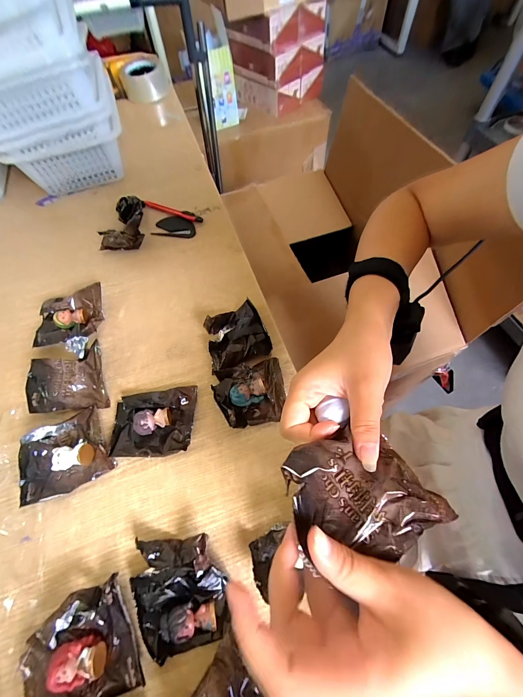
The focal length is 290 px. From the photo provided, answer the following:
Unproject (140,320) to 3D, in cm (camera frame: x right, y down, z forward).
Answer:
(-16.8, -3.8, 40.3)

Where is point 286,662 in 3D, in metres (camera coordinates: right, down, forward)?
(0.011, 0.133, 0.123)

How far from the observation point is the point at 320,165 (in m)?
1.208

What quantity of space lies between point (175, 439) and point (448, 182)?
0.384 metres

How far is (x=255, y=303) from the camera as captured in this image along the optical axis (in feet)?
1.348

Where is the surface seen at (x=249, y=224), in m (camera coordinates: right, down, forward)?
(-0.033, -0.338, 0.794)

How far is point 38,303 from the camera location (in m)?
0.426

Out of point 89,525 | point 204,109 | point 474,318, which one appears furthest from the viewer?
point 204,109

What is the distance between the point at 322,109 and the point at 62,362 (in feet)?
4.040

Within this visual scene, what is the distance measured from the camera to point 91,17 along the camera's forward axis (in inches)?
45.02

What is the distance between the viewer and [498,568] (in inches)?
12.17

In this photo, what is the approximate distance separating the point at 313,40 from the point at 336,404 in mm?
1289

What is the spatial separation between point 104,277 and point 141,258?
64 millimetres

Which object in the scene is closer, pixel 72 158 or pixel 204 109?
pixel 72 158

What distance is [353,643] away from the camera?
0.131 m

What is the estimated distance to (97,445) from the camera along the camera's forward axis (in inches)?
12.32

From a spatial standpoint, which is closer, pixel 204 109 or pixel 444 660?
pixel 444 660

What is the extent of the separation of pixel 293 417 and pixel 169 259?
36.3cm

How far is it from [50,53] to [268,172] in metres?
0.955

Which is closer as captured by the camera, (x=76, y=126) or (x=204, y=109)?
(x=76, y=126)

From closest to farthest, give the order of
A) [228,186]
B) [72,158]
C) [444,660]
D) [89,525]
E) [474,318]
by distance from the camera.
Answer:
1. [444,660]
2. [89,525]
3. [72,158]
4. [474,318]
5. [228,186]

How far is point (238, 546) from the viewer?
279 mm

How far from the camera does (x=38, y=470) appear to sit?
29.6 cm
